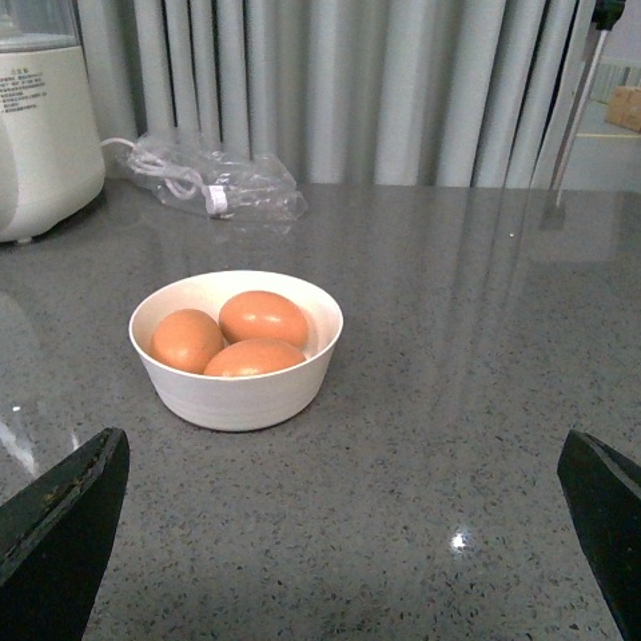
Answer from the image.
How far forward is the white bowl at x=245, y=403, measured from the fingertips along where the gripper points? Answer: 130 millimetres.
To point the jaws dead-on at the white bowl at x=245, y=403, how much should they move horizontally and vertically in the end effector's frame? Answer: Left 31 millimetres, down 93 millimetres.
